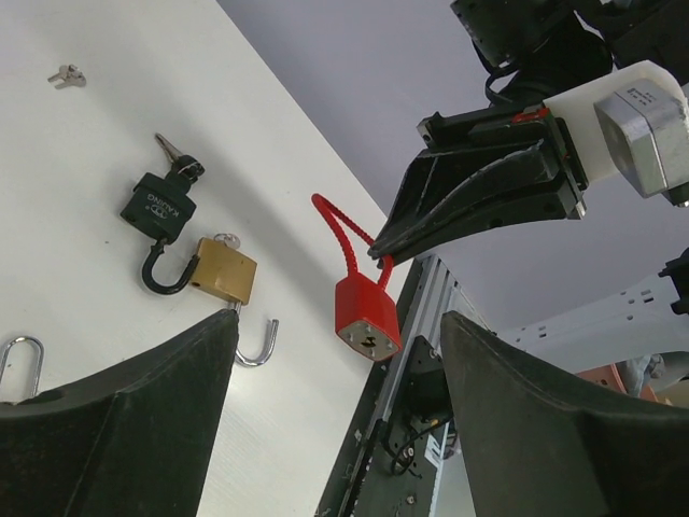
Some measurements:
Prompt: Estimate the true distance between the small key at column 70, row 74 and the brass padlock at column 226, row 271.
A. 15.1 cm B. 24.4 cm C. 9.4 cm
Response: B. 24.4 cm

Prompt: For a two-finger grasp, how wide is the brass padlock?
A. 9.5 cm B. 14.9 cm C. 6.1 cm
Response: C. 6.1 cm

